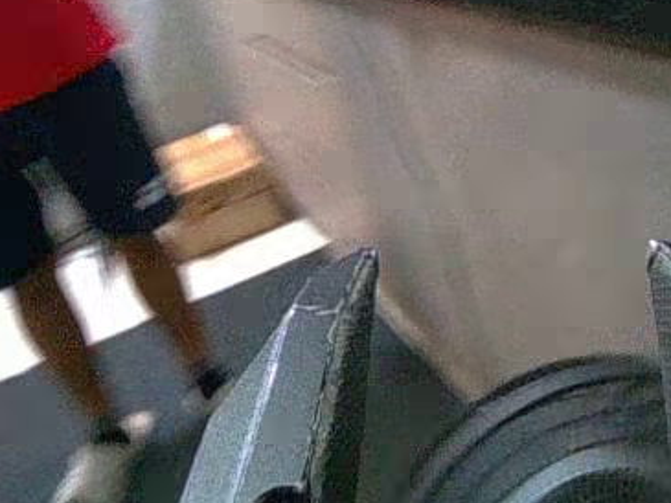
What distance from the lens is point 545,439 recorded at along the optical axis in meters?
0.550

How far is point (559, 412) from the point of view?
55.1 cm

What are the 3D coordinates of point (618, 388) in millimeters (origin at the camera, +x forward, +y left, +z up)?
(563, -215, -105)

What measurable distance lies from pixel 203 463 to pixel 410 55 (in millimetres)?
929

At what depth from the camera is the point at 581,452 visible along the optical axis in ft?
1.829

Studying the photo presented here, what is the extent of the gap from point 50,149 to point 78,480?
54.4 cm

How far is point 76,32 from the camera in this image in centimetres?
105.8

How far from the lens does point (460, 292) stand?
3.727 ft

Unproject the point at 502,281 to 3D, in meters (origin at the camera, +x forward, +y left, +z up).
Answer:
(0.982, -0.221, -0.041)

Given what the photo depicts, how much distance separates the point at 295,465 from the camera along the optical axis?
0.236ft

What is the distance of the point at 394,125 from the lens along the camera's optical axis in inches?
43.53

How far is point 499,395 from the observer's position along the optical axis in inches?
21.37

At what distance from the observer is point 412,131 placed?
1050 millimetres

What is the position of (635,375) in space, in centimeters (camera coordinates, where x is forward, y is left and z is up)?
(56.5, -22.9, -9.6)
